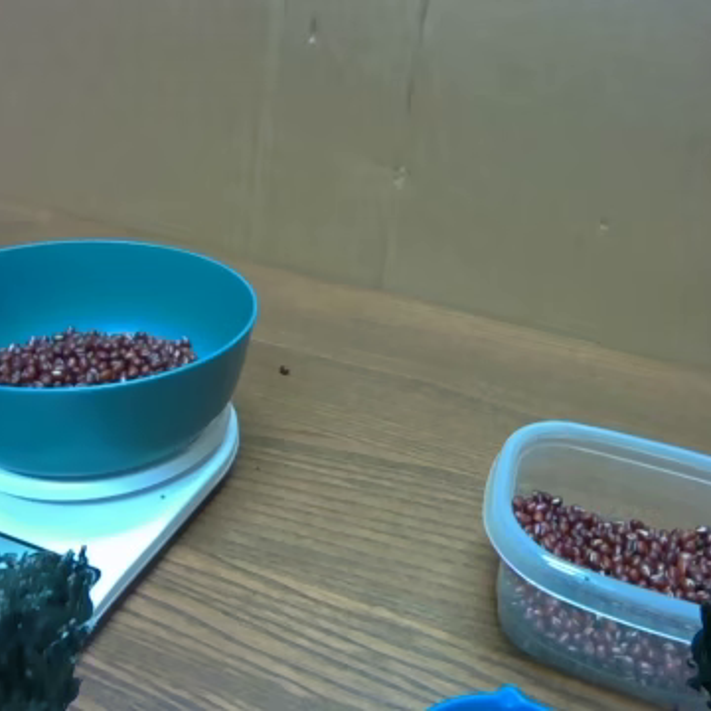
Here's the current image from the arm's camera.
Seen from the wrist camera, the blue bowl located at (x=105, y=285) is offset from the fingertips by 0.186 m left.
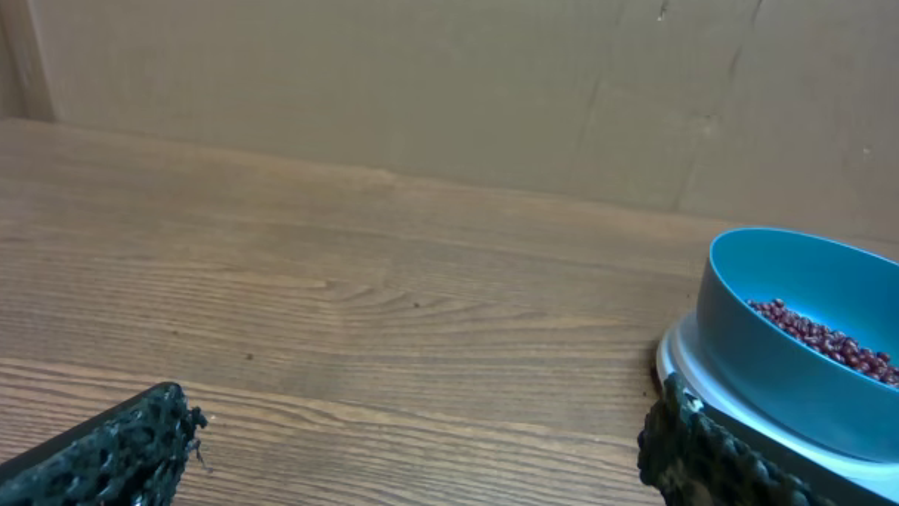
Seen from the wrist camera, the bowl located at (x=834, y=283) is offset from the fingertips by 0.295 m right.
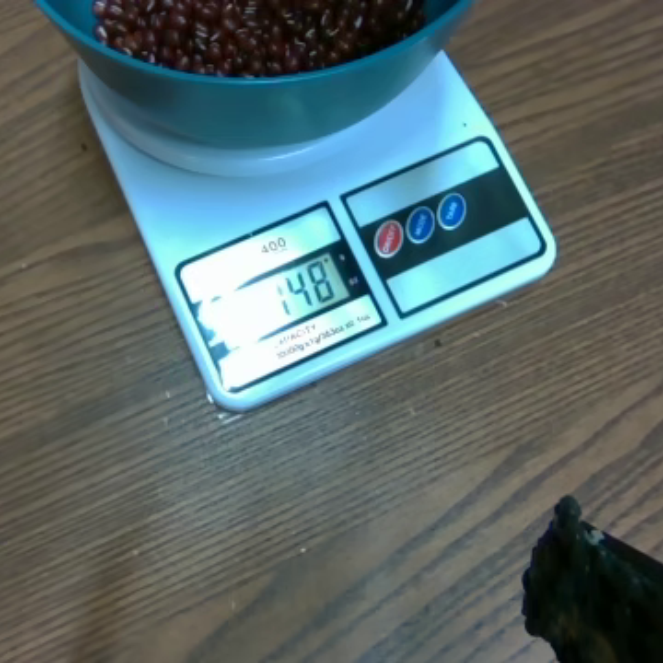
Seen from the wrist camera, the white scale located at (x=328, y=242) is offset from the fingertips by 0.027 m right.
